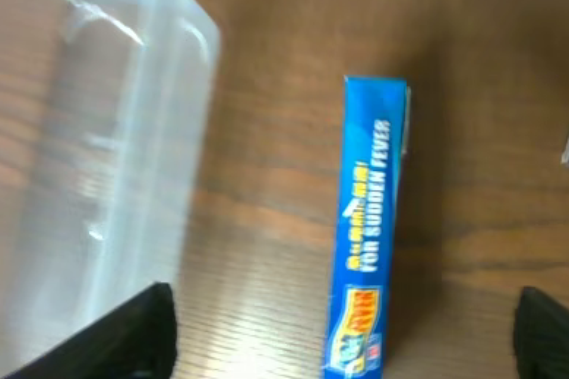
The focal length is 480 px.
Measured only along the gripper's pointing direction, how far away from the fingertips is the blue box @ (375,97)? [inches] About 4.2 inches.
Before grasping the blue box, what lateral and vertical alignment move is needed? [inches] Right by 0.5 inches and up by 0.5 inches.
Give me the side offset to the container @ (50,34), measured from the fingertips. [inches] Left by 7.8 inches.
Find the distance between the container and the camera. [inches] About 12.4 inches.
